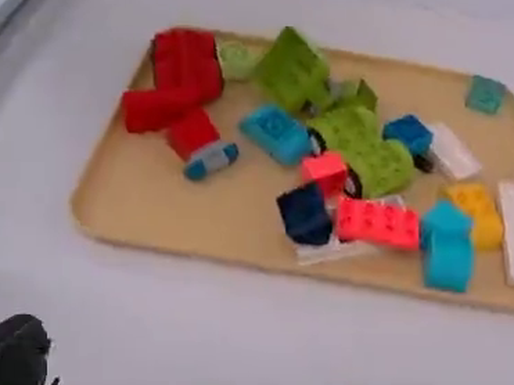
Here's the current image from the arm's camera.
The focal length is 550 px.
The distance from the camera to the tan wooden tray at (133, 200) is 43 centimeters.
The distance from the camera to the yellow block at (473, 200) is 45 centimeters.
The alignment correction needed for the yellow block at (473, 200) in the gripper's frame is 14 centimeters right and 17 centimeters down.
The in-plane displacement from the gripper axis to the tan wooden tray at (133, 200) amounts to 14 centimeters left and 15 centimeters down.
